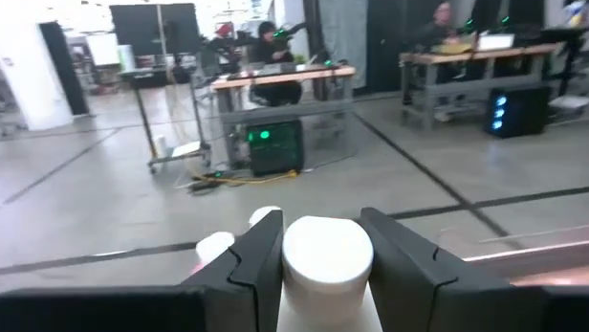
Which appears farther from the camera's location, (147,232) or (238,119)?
(238,119)

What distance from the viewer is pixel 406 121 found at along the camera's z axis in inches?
151.83

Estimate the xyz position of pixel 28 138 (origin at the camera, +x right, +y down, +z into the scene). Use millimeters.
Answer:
(-4220, -438, 4894)

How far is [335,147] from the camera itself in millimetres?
3268

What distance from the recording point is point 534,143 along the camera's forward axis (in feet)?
9.493

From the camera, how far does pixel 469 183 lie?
7.618 ft

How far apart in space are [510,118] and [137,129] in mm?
4886

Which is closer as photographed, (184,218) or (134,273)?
(134,273)

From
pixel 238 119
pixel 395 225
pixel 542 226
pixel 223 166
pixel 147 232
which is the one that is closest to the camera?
pixel 395 225

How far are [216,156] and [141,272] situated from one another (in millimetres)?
1695

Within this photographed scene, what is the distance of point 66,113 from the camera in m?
5.601

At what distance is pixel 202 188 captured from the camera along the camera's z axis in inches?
107.73

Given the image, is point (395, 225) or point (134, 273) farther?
point (134, 273)

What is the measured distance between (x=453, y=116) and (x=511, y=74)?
2.245 ft

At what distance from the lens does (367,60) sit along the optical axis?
4601mm

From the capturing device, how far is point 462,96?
328.7 cm

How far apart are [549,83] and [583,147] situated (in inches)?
26.82

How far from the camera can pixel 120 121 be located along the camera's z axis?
17.339 ft

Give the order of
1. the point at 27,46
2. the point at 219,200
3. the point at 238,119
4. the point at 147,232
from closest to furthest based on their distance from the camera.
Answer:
the point at 147,232, the point at 219,200, the point at 238,119, the point at 27,46

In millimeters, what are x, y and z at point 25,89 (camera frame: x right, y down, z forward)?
(-4521, -1283, 5197)

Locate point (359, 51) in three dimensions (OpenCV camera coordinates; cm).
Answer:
(95.4, -170.0, 458.9)

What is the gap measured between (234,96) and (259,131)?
0.445 meters

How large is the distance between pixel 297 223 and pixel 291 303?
0.077ft
